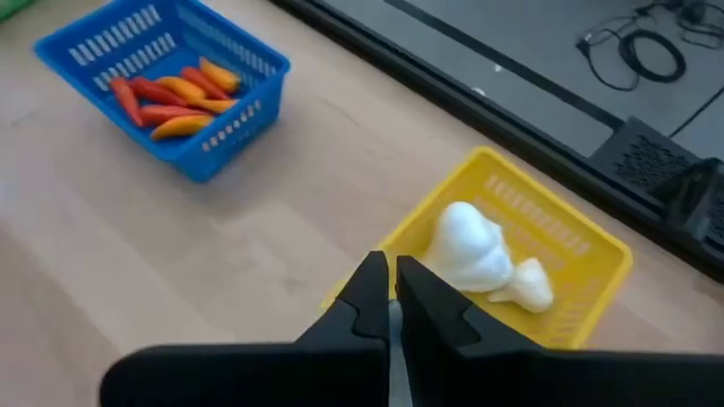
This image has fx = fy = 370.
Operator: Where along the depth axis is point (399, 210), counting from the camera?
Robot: 0.28 m
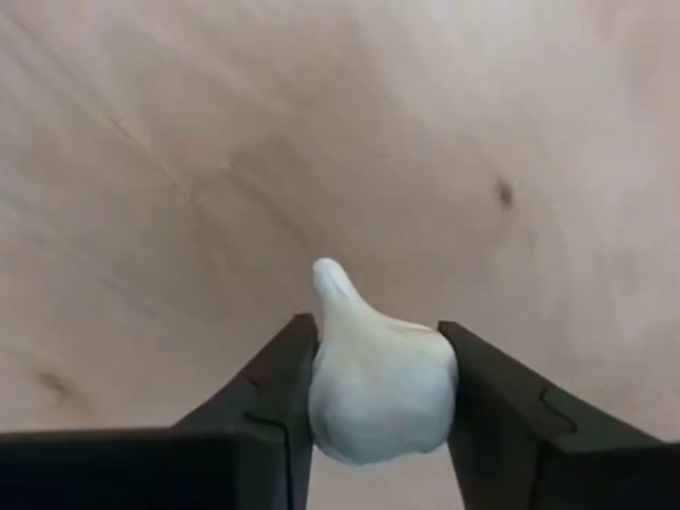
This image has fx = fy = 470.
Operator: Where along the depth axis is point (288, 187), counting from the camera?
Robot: 0.11 m
